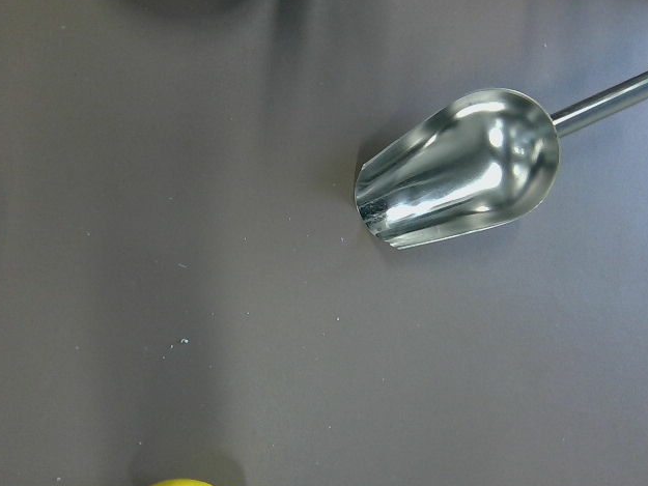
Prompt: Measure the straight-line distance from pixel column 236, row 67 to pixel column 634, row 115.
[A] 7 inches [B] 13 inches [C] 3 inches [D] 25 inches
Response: B

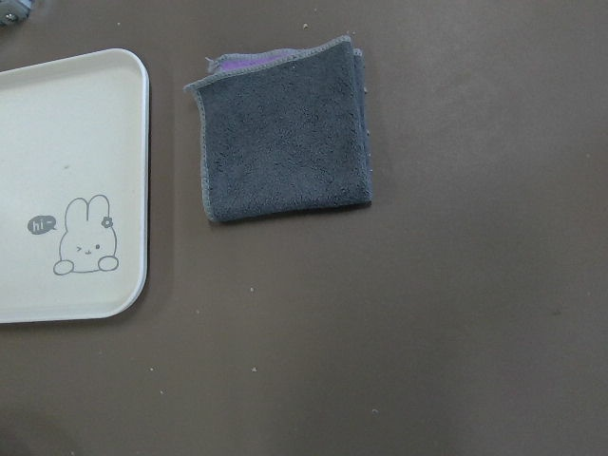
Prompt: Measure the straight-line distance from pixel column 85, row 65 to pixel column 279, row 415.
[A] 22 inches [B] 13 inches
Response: B

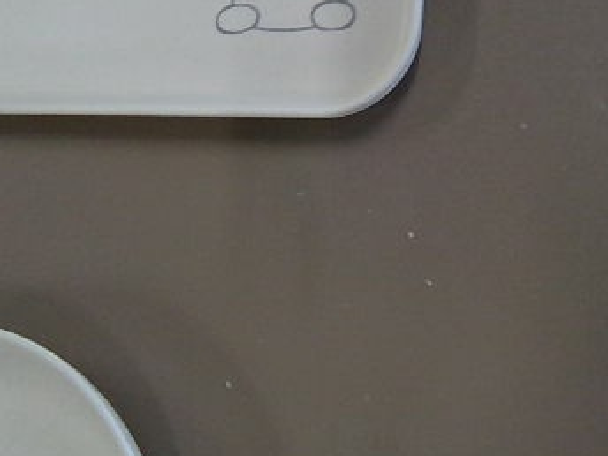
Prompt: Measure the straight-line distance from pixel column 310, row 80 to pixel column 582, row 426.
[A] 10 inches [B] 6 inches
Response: B

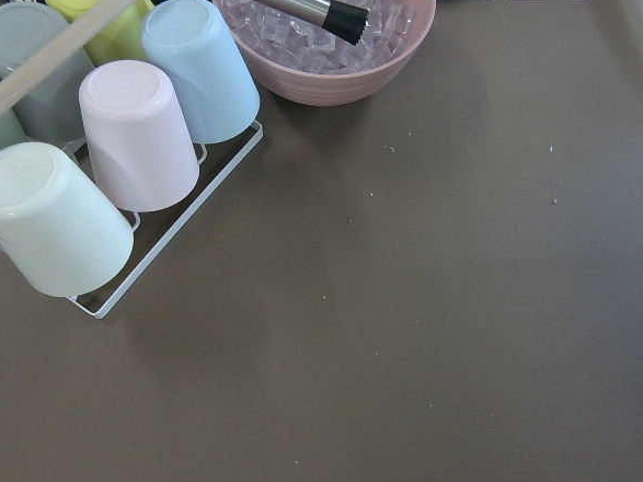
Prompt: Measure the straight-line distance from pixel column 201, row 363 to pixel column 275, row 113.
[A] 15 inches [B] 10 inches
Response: B

